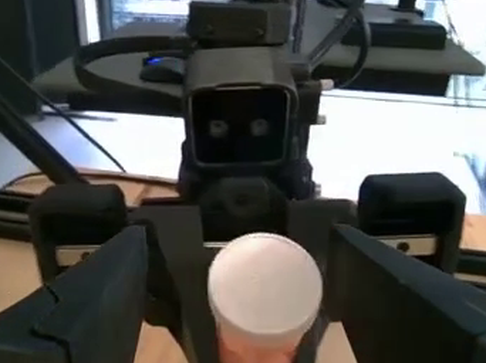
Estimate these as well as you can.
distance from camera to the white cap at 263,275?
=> About 4.1 inches.
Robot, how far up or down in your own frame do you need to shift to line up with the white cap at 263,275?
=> 0.2 inches down.
